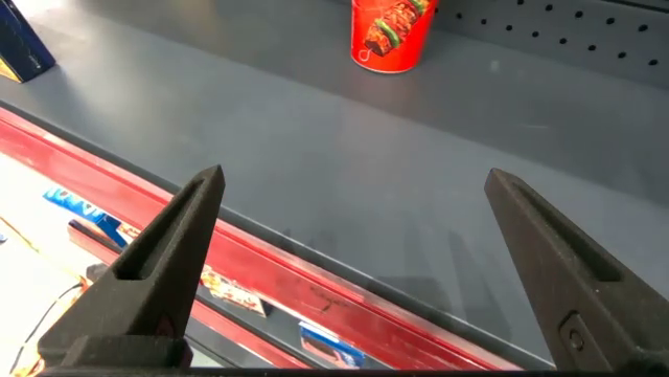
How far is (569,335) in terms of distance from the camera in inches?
3.09
